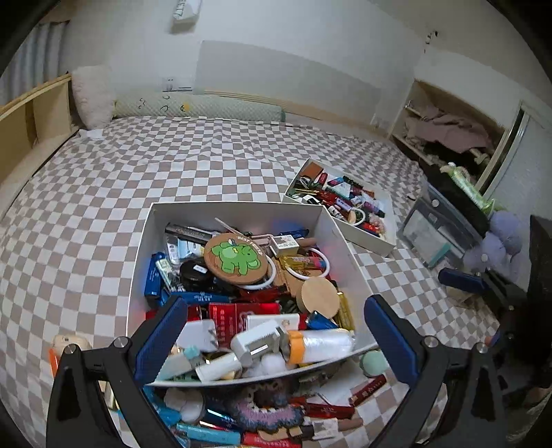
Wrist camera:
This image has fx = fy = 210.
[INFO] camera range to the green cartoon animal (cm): 30
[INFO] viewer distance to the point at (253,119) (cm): 93
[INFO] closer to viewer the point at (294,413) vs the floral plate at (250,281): floral plate not found
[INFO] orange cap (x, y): (296,347)
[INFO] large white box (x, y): (238,214)
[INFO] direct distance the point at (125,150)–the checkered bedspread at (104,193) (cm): 24
